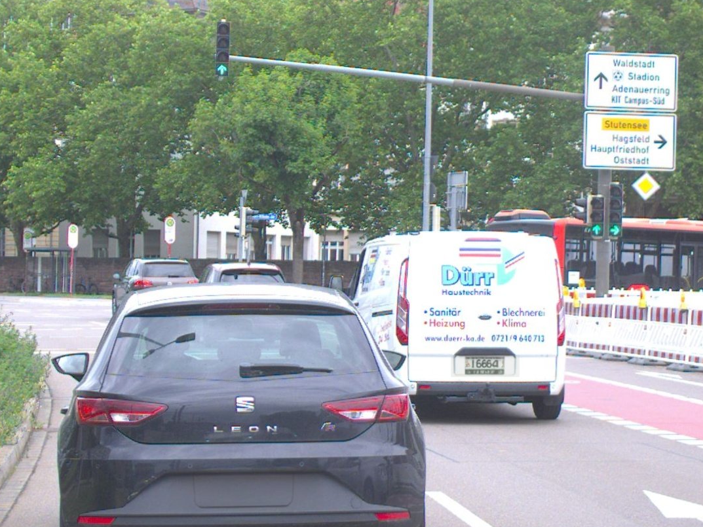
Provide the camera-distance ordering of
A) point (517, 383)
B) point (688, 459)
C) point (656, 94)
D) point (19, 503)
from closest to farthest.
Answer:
point (19, 503) < point (688, 459) < point (517, 383) < point (656, 94)

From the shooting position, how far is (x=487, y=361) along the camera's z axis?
2243 centimetres

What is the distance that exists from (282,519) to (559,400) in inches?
555

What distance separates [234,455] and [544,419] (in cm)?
1425

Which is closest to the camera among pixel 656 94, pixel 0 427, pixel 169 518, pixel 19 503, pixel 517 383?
pixel 169 518

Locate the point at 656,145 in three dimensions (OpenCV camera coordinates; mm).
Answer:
(6224, -2404, 46055)

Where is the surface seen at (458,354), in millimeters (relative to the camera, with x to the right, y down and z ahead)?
(1073, 908, 22511)

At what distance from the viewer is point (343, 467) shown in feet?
31.3

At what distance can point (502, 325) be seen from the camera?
2255cm

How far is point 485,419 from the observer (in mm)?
23452

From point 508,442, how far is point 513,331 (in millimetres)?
2133

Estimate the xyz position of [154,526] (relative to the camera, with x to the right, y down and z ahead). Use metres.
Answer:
(-0.84, 1.12, 9.54)

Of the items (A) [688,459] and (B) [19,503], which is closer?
(B) [19,503]

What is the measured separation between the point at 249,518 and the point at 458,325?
13.1 meters

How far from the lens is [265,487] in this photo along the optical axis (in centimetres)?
951

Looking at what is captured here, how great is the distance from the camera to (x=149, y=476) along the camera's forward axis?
953 cm

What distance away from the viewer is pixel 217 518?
31.2ft

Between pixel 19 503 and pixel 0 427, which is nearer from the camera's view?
pixel 19 503

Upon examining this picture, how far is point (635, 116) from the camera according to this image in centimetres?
4604

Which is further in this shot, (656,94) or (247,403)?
(656,94)

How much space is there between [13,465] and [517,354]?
749cm

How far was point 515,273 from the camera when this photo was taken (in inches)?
891

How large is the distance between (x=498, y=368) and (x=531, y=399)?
0.57 m
